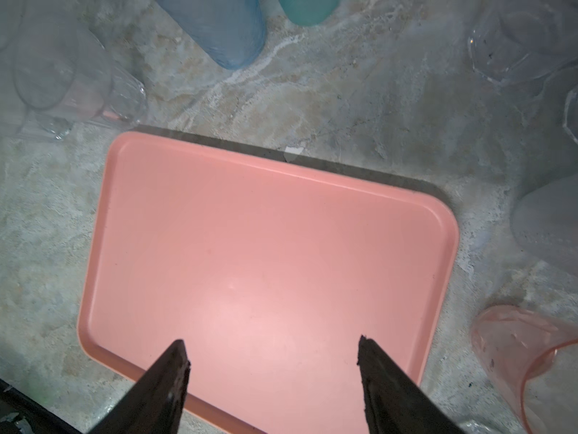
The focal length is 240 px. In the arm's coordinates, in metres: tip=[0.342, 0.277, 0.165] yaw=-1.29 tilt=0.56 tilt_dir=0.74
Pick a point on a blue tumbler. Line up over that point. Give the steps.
Blue tumbler: at (224, 24)
Going straight down, the gripper lands at: (309, 275)
Error right in the picture: about -0.068 m
Error up in the picture: about 0.206 m
Picture right, in the arm's axes = (cos(yaw), sin(yaw)) = (cos(-1.29), sin(-1.29)) = (0.277, -0.961)
Picture up, in the arm's axes = (-sin(yaw), cos(yaw)) = (0.961, 0.277)
Move = error right * picture right + error up * picture up = -0.068 * (0.277, -0.961) + 0.206 * (0.961, 0.277) = (0.179, 0.122) m
New position = tip + move = (0.342, 0.277) + (0.179, 0.122) = (0.521, 0.399) m
Distance to move = sqrt(0.179^2 + 0.122^2) = 0.217 m
Lined up already (within 0.02 m)? 0.217 >= 0.02, so no
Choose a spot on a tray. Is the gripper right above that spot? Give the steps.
Tray: at (262, 259)
Going straight down, the gripper lands at: (309, 275)
Error right in the picture: about -0.049 m
Error up in the picture: about 0.012 m
Picture right, in the arm's axes = (cos(yaw), sin(yaw)) = (cos(-1.29), sin(-1.29)) = (0.277, -0.961)
Picture up, in the arm's axes = (-sin(yaw), cos(yaw)) = (0.961, 0.277)
Move = error right * picture right + error up * picture up = -0.049 * (0.277, -0.961) + 0.012 * (0.961, 0.277) = (-0.002, 0.050) m
New position = tip + move = (0.342, 0.277) + (-0.002, 0.050) = (0.340, 0.327) m
Distance to move = sqrt((-0.002)^2 + 0.050^2) = 0.050 m
Lined up (within 0.02 m)? 0.050 >= 0.02, so no
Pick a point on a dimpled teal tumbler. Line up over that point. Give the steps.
Dimpled teal tumbler: at (301, 14)
Going straight down, the gripper lands at: (309, 275)
Error right in the picture: about -0.008 m
Error up in the picture: about 0.237 m
Picture right, in the arm's axes = (cos(yaw), sin(yaw)) = (cos(-1.29), sin(-1.29)) = (0.277, -0.961)
Picture up, in the arm's axes = (-sin(yaw), cos(yaw)) = (0.961, 0.277)
Move = error right * picture right + error up * picture up = -0.008 * (0.277, -0.961) + 0.237 * (0.961, 0.277) = (0.226, 0.073) m
New position = tip + move = (0.342, 0.277) + (0.226, 0.073) = (0.568, 0.350) m
Distance to move = sqrt(0.226^2 + 0.073^2) = 0.237 m
Lined up already (within 0.02 m)? 0.237 >= 0.02, so no
